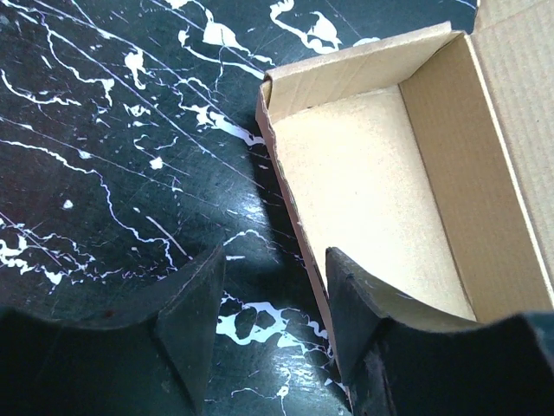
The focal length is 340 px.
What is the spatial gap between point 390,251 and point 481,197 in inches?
2.18

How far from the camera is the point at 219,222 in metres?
0.182

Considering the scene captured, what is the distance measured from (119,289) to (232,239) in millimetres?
63

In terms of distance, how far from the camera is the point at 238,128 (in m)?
0.187

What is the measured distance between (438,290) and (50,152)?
0.747ft

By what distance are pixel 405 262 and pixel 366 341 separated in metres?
0.125

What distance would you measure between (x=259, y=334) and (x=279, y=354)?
16 millimetres

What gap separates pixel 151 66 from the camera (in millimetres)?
181

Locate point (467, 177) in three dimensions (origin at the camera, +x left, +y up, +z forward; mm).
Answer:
(-100, 18, 177)

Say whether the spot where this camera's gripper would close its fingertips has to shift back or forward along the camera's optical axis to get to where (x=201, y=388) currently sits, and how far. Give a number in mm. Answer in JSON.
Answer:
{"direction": "back", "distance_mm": 40}

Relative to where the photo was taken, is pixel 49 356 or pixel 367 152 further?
pixel 367 152

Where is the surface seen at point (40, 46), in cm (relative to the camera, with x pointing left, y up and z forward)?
(12.3, 8.5, 17.3)

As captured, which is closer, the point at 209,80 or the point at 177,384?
the point at 177,384

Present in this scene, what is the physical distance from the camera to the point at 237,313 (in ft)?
0.595

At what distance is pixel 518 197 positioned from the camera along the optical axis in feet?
0.512

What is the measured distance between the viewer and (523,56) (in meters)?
0.147

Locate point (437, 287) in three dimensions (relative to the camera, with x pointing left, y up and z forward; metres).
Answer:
(-0.095, -0.045, 0.200)

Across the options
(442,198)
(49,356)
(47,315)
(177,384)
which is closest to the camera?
(49,356)

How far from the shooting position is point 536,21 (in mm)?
143

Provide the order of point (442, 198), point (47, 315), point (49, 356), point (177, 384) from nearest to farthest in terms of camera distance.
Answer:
point (49, 356) → point (177, 384) → point (47, 315) → point (442, 198)

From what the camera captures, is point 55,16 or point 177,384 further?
point 55,16

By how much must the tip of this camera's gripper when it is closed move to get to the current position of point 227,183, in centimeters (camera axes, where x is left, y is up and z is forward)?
(2.6, 3.4, 3.5)

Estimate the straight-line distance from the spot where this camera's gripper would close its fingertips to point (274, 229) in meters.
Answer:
0.039

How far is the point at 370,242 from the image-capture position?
7.63 inches

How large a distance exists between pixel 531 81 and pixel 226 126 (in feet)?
0.479

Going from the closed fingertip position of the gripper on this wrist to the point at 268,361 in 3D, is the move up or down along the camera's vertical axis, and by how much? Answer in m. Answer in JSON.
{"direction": "down", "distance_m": 0.062}

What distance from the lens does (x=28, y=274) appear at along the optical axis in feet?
0.545
